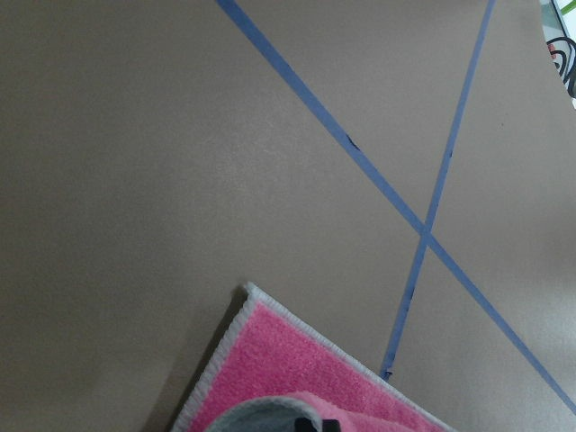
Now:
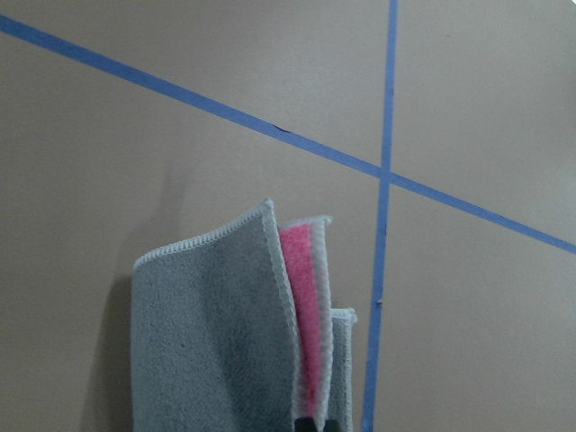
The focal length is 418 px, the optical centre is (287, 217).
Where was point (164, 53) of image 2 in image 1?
out of view
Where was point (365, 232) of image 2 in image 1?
[395, 288]
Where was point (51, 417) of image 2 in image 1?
out of view
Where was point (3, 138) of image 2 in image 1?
out of view
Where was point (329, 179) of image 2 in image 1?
[378, 217]
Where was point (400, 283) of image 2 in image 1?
[410, 357]
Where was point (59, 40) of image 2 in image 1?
out of view
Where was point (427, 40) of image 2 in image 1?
[488, 120]
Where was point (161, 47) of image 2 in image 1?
out of view
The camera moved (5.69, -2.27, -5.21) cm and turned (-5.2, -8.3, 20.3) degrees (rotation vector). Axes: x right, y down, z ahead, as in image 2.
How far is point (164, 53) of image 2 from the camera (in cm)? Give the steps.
In image 1: out of view, so can't triangulate
Depth ≈ 26.8 cm
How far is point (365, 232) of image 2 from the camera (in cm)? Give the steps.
In image 1: (395, 288)
Lens distortion: small
Without the rotation = (395, 288) rotated by (5.2, 8.3, -20.3) degrees = (473, 198)
Disparity in x = 473 - 365 = 108 px
Pixels from centre = 473 - 287 = 186 px
Depth = (focal length * move right - pixels from centre * move ahead) / disparity = (418 * 5.69 - 186 * (-5.21)) / 108 = (2378.42 - (-969.06)) / 108 = 3347.48 / 108 = 31.0 cm
